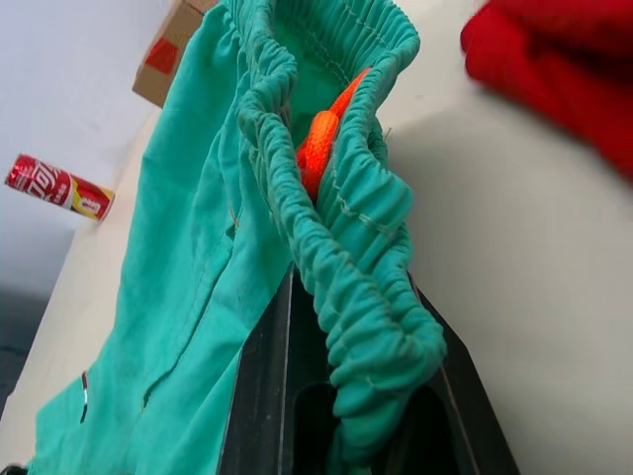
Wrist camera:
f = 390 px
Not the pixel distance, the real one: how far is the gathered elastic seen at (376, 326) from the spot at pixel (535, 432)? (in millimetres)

60 mm.

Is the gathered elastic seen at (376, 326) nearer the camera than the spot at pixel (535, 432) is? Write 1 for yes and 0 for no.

1

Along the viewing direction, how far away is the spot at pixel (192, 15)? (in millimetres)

475 mm.

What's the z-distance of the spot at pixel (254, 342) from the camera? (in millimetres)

63 mm.

